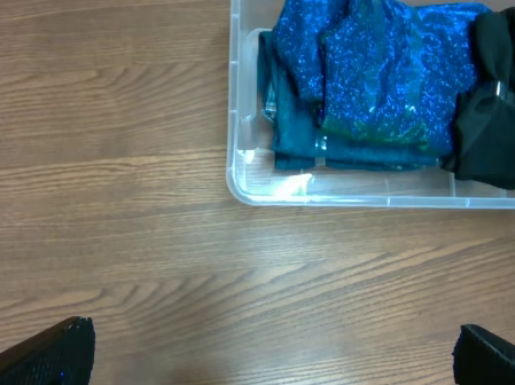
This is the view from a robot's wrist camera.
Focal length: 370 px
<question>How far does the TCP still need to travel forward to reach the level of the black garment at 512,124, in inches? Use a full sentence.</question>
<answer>For the fingertips to be even with the black garment at 512,124, the arm must advance 12.8 inches.</answer>
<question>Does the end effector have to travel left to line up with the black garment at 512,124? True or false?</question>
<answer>false</answer>
